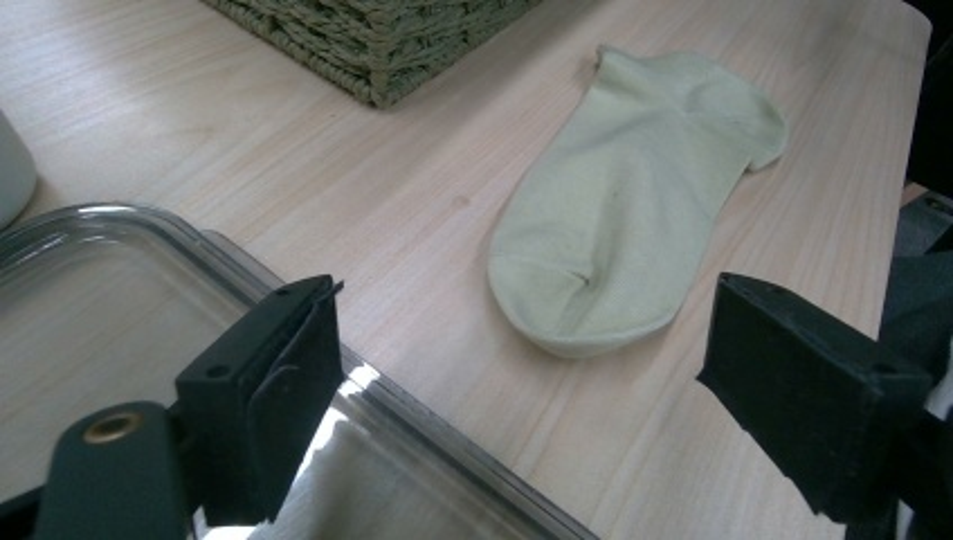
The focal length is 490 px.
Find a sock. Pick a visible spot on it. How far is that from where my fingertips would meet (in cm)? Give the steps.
Where the fingertips would meet: at (518, 302), depth ≈ 11.4 cm
Sock: at (603, 228), depth ≈ 18.2 cm
Ahead = object depth − fingertip depth = 18.2 − 11.4 = 6.8 cm
Right of the fingertips ≈ 3.7 cm
Down from the fingertips ≈ -2.3 cm
Distance = √(ahead² + right² + down²) = √(6.8² + 3.7² + (-2.3)²) = 8.1 cm
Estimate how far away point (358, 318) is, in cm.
14.5
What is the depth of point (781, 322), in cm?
7.8
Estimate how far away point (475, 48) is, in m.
0.227
